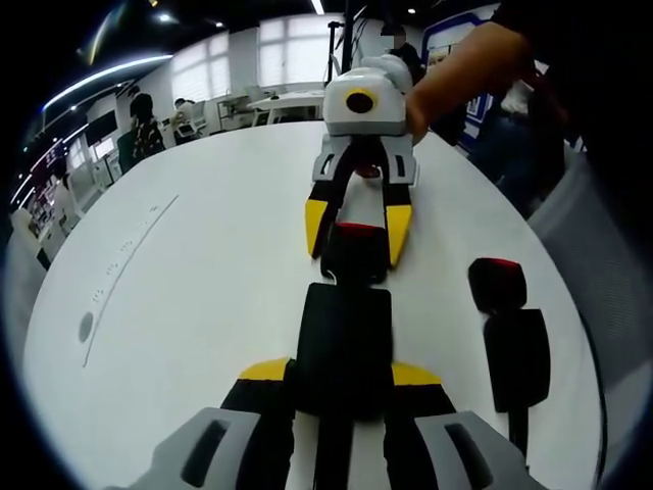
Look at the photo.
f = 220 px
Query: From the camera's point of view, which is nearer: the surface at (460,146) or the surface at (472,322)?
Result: surface at (472,322)
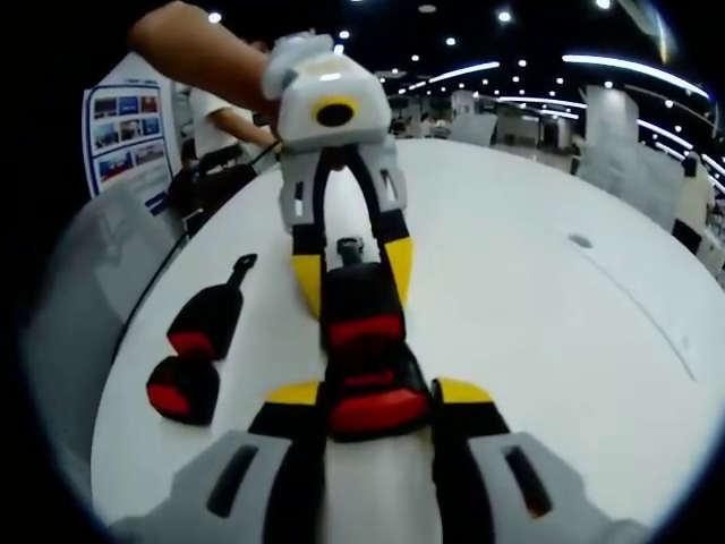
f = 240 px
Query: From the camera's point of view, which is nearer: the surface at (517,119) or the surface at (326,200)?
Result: surface at (326,200)
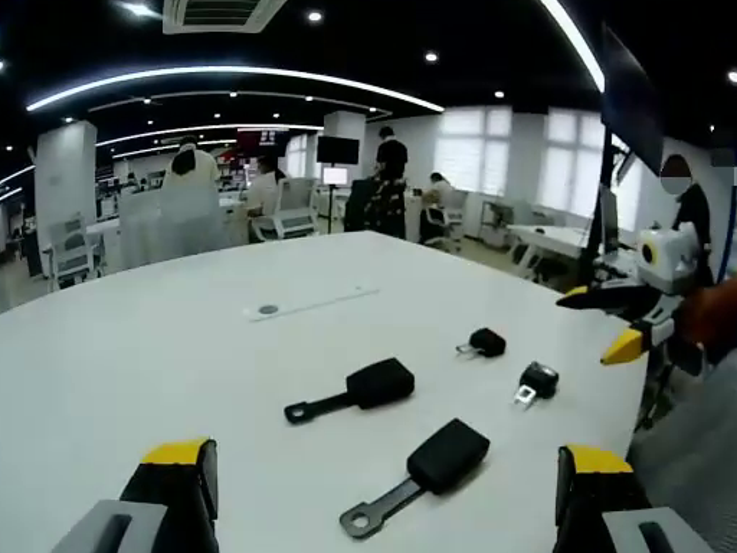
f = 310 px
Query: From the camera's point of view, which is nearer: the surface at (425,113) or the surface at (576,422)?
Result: surface at (576,422)
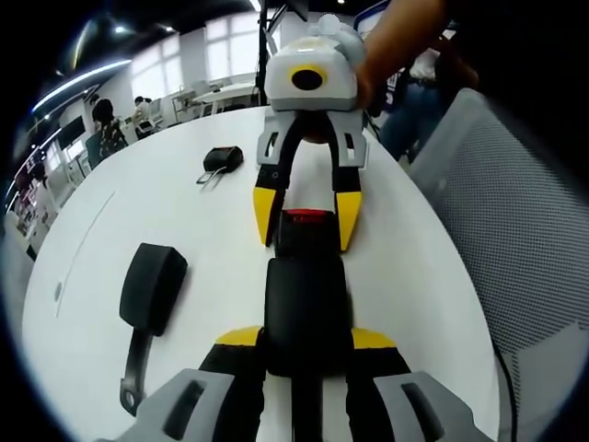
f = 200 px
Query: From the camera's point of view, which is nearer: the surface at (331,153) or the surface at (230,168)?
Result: surface at (331,153)
